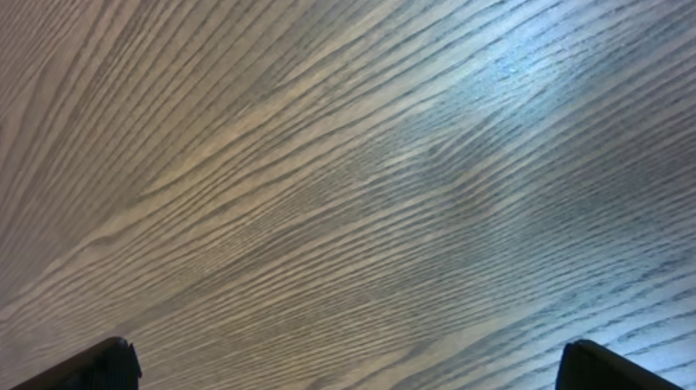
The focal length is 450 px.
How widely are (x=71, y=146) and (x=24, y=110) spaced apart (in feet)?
0.19

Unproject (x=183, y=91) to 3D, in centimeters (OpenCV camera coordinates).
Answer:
(-10.3, -6.5, 28.2)

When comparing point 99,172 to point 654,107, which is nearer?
point 654,107

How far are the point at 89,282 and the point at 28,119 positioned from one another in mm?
137

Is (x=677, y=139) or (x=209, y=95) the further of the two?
(x=209, y=95)

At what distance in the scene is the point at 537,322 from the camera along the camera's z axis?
22.2cm

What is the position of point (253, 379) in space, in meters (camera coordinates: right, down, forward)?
(-0.065, 0.128, 0.310)

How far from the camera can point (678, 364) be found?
0.20 metres

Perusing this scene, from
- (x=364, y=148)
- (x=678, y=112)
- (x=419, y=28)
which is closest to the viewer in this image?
(x=678, y=112)

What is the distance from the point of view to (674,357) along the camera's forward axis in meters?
0.20

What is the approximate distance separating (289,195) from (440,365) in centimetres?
12.8

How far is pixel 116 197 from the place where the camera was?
32.8 cm

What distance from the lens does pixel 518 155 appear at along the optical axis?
20.9 centimetres

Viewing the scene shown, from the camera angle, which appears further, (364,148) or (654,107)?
(364,148)

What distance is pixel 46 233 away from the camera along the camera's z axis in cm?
37.4

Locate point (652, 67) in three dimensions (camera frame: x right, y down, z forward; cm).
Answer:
(12.2, -5.1, 18.1)

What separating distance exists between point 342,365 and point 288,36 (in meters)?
0.20

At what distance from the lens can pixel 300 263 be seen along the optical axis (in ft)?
0.90

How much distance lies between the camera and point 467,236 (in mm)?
227

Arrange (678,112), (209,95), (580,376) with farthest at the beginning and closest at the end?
(209,95) → (678,112) → (580,376)

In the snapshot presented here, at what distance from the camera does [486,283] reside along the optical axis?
229 millimetres

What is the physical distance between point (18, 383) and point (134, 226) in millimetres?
271
